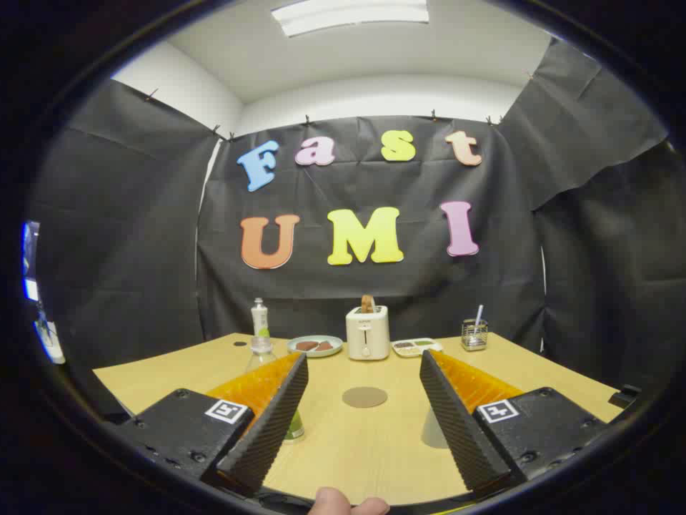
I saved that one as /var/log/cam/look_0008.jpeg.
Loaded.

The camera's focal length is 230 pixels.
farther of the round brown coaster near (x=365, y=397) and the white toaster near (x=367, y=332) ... the white toaster
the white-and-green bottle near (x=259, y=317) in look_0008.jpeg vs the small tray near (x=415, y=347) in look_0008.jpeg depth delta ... 10 cm
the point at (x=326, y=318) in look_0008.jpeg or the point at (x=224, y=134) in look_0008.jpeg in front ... the point at (x=326, y=318) in look_0008.jpeg
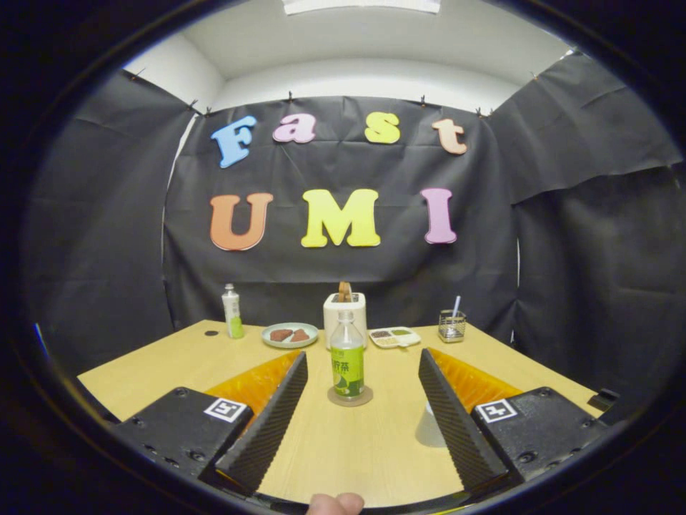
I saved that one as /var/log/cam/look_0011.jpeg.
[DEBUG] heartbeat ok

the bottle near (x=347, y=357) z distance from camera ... 37 cm
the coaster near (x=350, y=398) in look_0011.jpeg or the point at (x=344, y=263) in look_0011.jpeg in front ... the coaster near (x=350, y=398) in look_0011.jpeg
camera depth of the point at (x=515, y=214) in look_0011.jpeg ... 92 cm
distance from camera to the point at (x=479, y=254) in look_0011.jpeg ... 96 cm
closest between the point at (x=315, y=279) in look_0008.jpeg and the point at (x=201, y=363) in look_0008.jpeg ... the point at (x=201, y=363) in look_0008.jpeg
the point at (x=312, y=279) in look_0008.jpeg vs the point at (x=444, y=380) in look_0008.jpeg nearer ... the point at (x=444, y=380) in look_0008.jpeg
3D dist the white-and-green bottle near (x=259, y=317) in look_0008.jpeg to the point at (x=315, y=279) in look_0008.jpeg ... 35 cm
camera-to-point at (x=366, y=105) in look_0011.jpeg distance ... 99 cm
